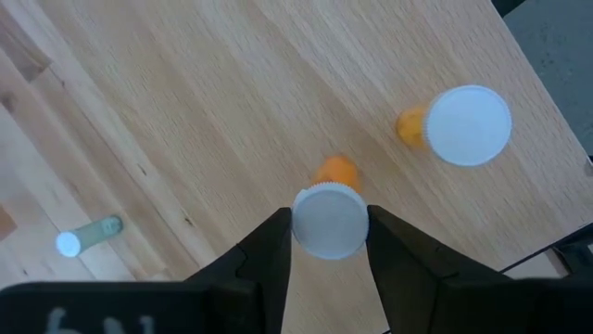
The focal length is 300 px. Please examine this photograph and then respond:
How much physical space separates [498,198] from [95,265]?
0.42 metres

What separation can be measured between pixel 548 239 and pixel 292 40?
169mm

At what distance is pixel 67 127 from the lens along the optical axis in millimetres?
337

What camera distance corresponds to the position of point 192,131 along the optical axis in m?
0.17

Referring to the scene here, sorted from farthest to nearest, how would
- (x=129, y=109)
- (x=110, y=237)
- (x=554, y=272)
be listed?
(x=110, y=237), (x=554, y=272), (x=129, y=109)

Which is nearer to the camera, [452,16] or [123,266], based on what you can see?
[452,16]

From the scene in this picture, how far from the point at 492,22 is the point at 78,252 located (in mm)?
372

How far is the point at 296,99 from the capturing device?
0.521 ft

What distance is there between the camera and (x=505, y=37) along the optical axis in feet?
0.47

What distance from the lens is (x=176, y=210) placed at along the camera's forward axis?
1.100ft

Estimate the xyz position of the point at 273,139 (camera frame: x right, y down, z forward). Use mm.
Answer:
(-15, -16, 163)

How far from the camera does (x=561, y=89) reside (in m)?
0.81

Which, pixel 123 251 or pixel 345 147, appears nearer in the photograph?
pixel 345 147

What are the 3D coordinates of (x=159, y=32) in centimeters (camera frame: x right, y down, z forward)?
(-7.7, -7.5, 16.2)

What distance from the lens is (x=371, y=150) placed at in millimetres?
158

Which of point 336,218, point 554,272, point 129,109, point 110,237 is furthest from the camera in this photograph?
point 110,237

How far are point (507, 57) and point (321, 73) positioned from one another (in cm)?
9.0

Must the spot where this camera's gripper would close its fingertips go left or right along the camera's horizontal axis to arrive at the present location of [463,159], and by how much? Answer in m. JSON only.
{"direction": "right", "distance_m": 0.041}

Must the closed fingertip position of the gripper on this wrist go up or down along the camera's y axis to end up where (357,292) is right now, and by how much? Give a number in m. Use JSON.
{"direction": "down", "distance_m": 0.052}

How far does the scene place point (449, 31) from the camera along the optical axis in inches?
5.71

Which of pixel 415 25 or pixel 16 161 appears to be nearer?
pixel 415 25

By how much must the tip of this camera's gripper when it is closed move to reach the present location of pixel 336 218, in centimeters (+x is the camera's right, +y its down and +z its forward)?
(0.1, -0.2, -1.0)

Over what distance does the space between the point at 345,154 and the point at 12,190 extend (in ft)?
1.38

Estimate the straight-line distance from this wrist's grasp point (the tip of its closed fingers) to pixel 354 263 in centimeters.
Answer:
7.0

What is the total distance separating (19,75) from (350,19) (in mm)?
391

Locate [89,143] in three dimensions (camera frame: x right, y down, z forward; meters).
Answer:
(-0.241, -0.028, 0.337)

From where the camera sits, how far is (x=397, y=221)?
9.1cm
